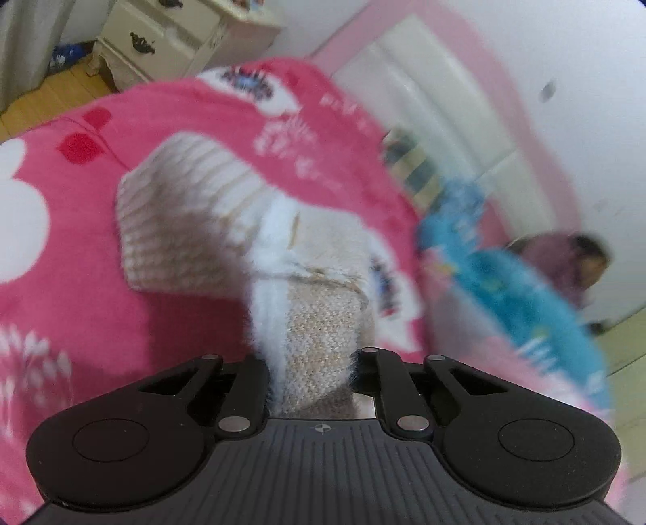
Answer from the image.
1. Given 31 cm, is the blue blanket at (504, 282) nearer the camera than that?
no
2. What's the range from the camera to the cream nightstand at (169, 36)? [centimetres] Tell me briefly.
Looks like 62.8 cm.
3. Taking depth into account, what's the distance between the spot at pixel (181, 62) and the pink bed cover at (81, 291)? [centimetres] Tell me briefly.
They're about 85.4 cm apart.
